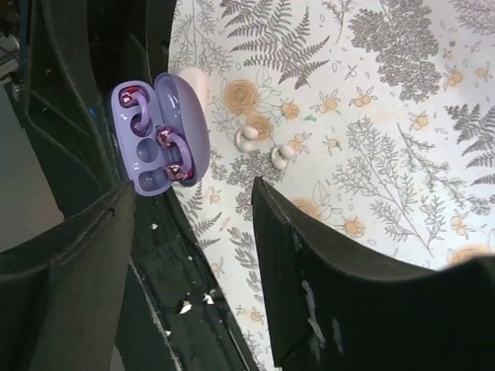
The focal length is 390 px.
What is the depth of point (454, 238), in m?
0.383
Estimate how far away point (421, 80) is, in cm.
41.1
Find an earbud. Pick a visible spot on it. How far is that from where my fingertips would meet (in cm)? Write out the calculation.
Where the fingertips would meet: pixel (193, 188), depth ≈ 14.9 cm
Earbud: pixel (246, 134), depth ≈ 42.0 cm
Forward = object depth - fingertip depth = 42.0 - 14.9 = 27.1 cm
Right of the fingertips ≈ 5.5 cm
Down from the fingertips ≈ -2.3 cm
Distance = √(forward² + right² + down²) = √(27.1² + 5.5² + (-2.3)²) = 27.7 cm
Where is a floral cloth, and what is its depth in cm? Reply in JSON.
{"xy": [347, 21], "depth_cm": 43.3}
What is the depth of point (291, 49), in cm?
43.8
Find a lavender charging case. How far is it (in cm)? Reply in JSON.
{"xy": [173, 102], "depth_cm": 20.3}
